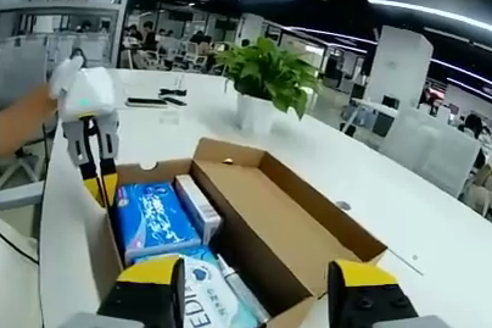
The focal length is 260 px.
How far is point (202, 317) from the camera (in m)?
0.196
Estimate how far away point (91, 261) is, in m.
0.276
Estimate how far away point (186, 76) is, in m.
1.697
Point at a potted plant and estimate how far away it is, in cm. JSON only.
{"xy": [269, 76], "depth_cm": 80.0}
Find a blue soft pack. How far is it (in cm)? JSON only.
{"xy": [156, 227], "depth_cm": 29.8}
